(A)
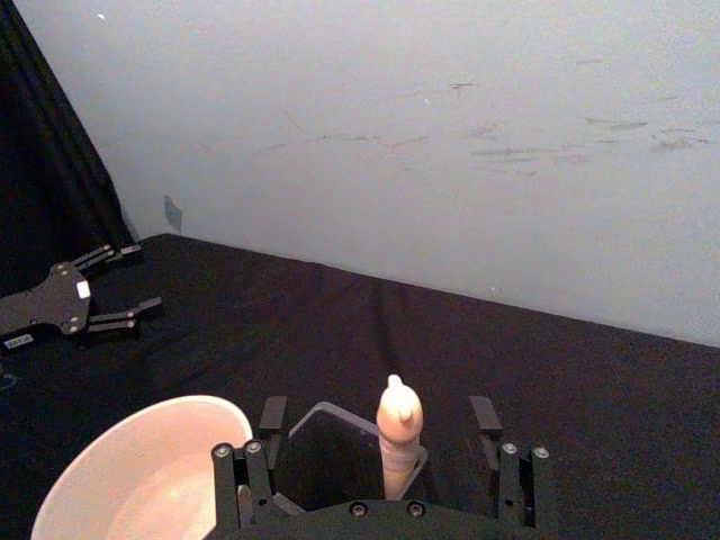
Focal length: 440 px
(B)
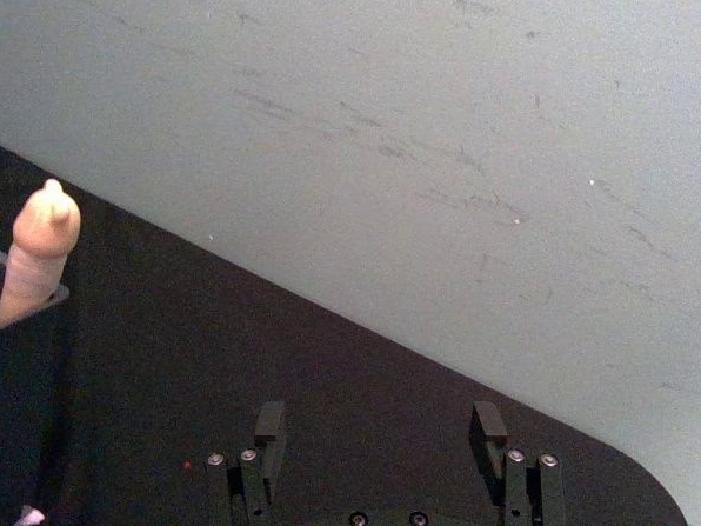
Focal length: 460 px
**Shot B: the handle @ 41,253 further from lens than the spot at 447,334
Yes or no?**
No.

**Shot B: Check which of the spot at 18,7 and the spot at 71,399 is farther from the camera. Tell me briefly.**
Farther: the spot at 18,7

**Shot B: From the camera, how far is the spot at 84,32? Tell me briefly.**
Depth: 17.3 inches.

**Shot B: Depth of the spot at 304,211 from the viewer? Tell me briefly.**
Close to 17.1 inches.

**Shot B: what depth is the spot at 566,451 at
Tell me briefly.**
The spot at 566,451 sits about 15.2 inches away.

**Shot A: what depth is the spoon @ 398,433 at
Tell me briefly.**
6.3 inches.

